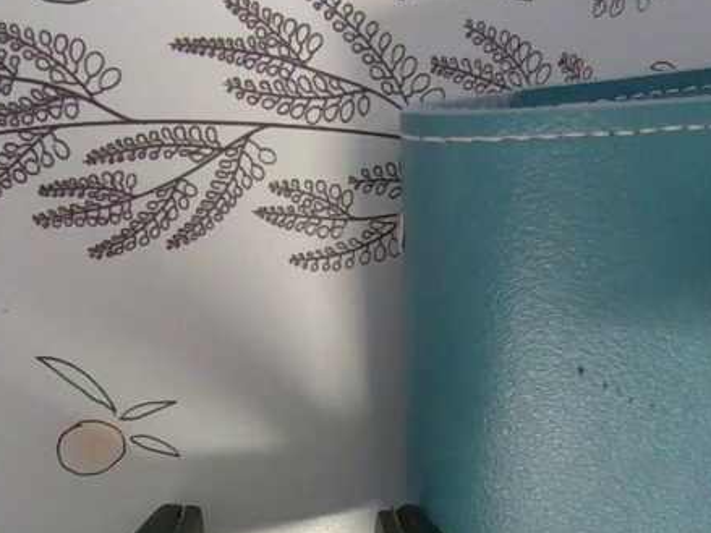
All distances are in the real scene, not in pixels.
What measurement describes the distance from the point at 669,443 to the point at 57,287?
81 millimetres

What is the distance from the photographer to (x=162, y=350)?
8.7 cm

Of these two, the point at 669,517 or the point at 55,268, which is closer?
the point at 55,268

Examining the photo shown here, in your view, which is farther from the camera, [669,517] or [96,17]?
[669,517]

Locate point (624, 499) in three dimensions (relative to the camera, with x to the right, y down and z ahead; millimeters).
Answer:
(36, 31, 96)

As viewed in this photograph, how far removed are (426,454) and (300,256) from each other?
0.031 metres

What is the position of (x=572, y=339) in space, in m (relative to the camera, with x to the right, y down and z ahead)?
(0.026, 0.009, 0.087)

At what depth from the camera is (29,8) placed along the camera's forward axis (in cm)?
7.3

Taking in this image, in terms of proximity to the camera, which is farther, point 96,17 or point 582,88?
point 582,88

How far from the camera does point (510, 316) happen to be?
3.30 inches

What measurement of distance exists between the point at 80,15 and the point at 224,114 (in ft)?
0.063

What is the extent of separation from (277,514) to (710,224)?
0.222 ft

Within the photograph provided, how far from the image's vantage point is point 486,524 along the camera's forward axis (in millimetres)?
93

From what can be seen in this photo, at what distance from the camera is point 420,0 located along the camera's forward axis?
91mm

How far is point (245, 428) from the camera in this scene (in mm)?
94

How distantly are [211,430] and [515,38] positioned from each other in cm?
6.7

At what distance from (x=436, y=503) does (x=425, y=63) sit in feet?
0.189

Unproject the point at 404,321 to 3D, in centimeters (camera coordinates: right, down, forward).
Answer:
(0.7, 0.8, 10.0)

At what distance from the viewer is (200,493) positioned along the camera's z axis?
0.306 ft

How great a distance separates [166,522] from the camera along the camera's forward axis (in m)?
0.082

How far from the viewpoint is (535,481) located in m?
0.092
